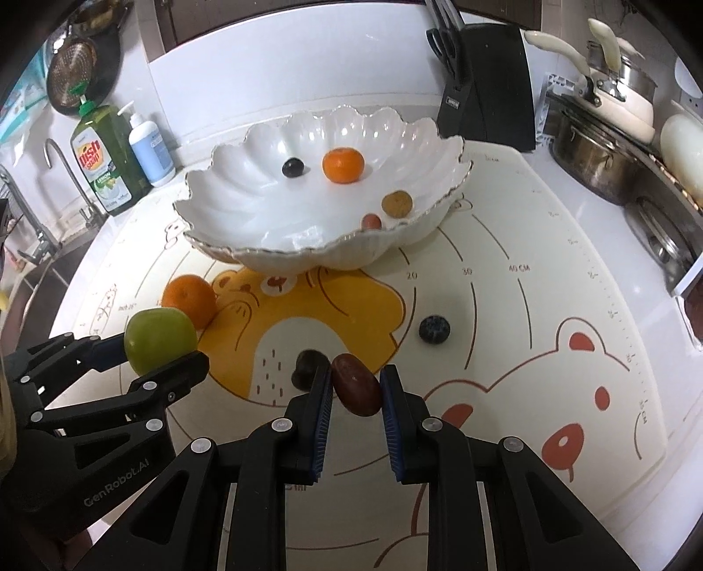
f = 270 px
As the camera sees it, on which side, left or right, is the blue-black berry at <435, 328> free to be touched without a sideways swipe also catching the green round fruit at <159, 336>?
(A) right (B) left
=> (A)
Asked to hand over the left-hand one of the two as seen in the picture, which would you give, the blue-black berry or the green round fruit at <159, 336>?
(A) the blue-black berry (B) the green round fruit
=> (B)
If this scene were split into depth-ordered layers for compositing, would the layer for the green round fruit at <159, 336> sit above the layer for the blue-black berry?
(A) yes (B) no
=> (A)
If the camera may only move in a straight line, which of the blue-black berry or the green round fruit at <159, 336> is the longer trip to bump?
(A) the green round fruit (B) the blue-black berry
=> (B)
